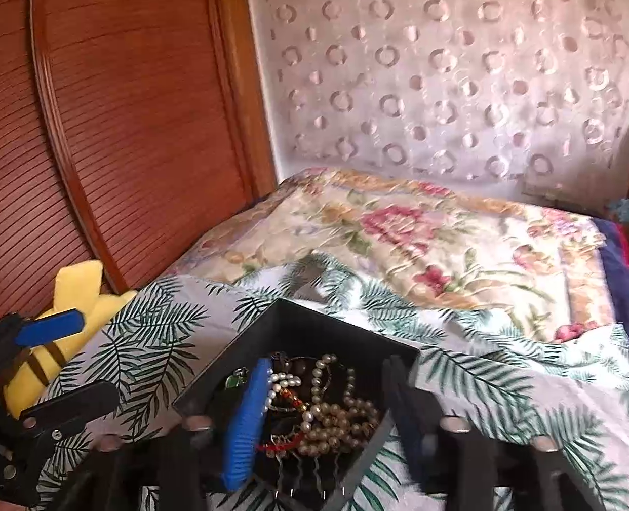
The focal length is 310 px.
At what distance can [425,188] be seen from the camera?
4.058ft

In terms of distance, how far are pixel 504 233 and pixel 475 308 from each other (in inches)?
17.05

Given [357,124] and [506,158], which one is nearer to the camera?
[506,158]

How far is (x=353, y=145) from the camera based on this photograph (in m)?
2.024

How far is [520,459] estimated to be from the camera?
0.057 metres

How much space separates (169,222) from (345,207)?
0.646m

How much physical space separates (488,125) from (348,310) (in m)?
1.574

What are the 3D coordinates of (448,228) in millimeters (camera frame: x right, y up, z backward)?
(448, 98, -980)

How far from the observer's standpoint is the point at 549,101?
4.051ft

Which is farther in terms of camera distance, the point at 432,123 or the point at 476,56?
the point at 432,123

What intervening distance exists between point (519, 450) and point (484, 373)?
0.194 m

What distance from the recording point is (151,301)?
1.273ft

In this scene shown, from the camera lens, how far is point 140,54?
731 millimetres

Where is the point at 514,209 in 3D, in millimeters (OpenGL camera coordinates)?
(773, 199, -1026)

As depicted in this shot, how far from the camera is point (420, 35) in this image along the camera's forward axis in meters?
1.406

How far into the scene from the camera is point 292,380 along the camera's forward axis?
226mm

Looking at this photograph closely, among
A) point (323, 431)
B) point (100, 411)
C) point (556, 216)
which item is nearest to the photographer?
point (100, 411)

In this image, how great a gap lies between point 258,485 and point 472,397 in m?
0.183

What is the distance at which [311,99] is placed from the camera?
195.5cm

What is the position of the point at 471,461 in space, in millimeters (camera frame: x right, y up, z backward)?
(38, -49, -56)

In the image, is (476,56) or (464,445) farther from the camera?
(476,56)

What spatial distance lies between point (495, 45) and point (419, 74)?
0.508 m

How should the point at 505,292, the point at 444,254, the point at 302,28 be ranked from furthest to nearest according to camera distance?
the point at 302,28 → the point at 444,254 → the point at 505,292
